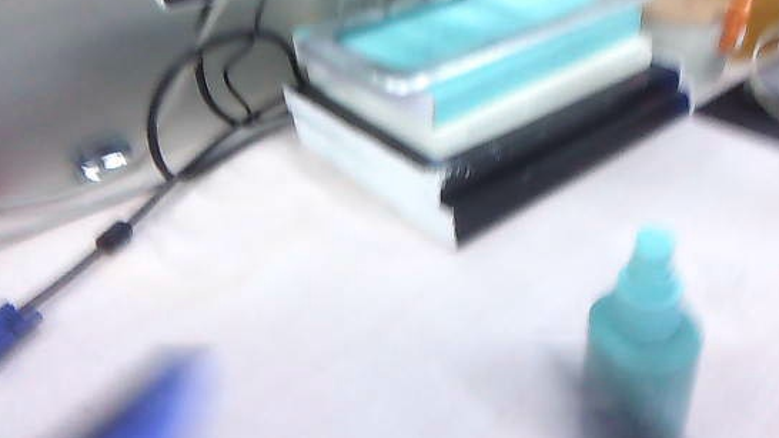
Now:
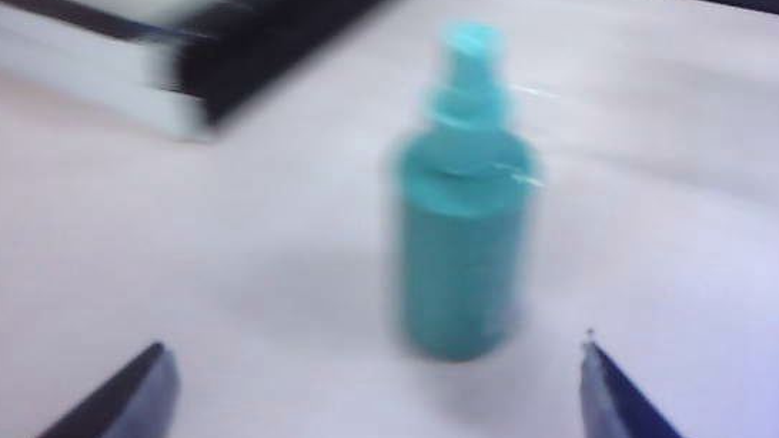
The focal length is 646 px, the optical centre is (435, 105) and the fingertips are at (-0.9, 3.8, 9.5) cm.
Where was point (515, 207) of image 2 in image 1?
[678, 370]
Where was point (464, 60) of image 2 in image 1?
[643, 262]
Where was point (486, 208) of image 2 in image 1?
[651, 368]
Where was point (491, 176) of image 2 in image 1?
[657, 343]
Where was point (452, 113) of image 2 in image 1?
[629, 293]
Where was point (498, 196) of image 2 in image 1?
[663, 360]
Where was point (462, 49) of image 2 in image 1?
[641, 251]
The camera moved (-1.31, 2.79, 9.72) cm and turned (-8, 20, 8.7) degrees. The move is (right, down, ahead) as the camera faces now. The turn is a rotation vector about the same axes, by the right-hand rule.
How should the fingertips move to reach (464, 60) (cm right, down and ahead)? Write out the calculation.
In image 1: (643, 262)
Lens distortion: small
Corrected for the turn = (643, 262) rotated by (8, -20, -8.7) degrees = (422, 149)
Parallax in y = 149 - 60 = 89 px
Pixels from centre = 149 - 105 = 44 px
Depth = (focal length × move down - pixels from centre × move ahead) / parallax = (646 × 2.79 - 44 × 9.72) / 89 = (1802.34 - 427.68) / 89 = 1374.66 / 89 = 15.4 cm
Right of the camera = (x - centre x) × depth / focal length = (464 - 435) × 15.4 / 646 = 0.7 cm
Down from the camera = (y - centre y) × depth / focal length = (60 - 105) × 15.4 / 646 = -1.1 cm
Offset = (right, down, depth) - fingertips = (0.7, -1.1, 15.4) - (-0.9, 3.8, 9.5) = (1.6, -4.9, 5.9) cm
Would the fingertips close on that exact spot? no
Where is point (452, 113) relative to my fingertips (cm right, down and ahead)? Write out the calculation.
In image 1: (629, 293)
Lens distortion: small
Corrected for the turn = (629, 293) rotated by (8, -20, -8.7) degrees = (414, 179)
Parallax in y = 179 - 113 = 66 px
Pixels from centre = 179 - 105 = 74 px
Depth = (focal length × move down - pixels from centre × move ahead) / parallax = (646 × 2.79 - 74 × 9.72) / 66 = (1802.34 - 719.28) / 66 = 1083.06 / 66 = 16.4 cm
Right of the camera = (x - centre x) × depth / focal length = (452 - 435) × 16.4 / 646 = 0.4 cm
Down from the camera = (y - centre y) × depth / focal length = (113 - 105) × 16.4 / 646 = 0.2 cm
Offset = (right, down, depth) - fingertips = (0.4, 0.2, 16.4) - (-0.9, 3.8, 9.5) = (1.3, -3.6, 6.9) cm
Would the fingertips close on that exact spot? no
